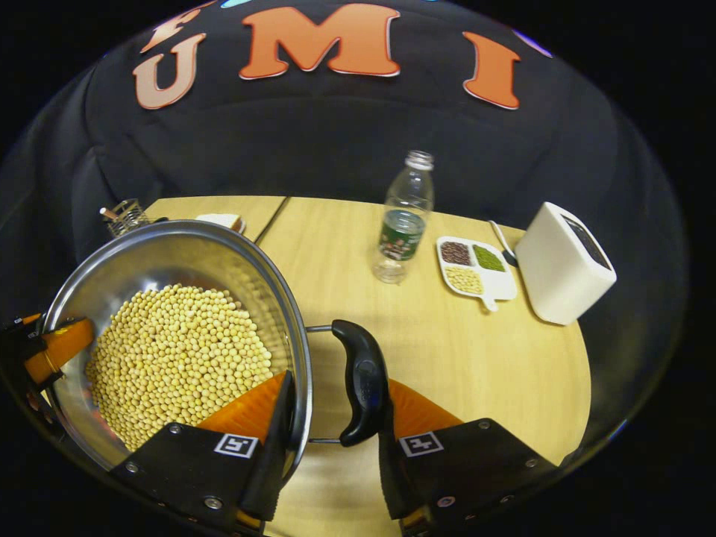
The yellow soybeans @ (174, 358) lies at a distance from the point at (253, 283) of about 9.9 cm.
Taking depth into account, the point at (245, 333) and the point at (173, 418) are 10.2 cm apart.
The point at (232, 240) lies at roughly 15.2 cm from the camera.
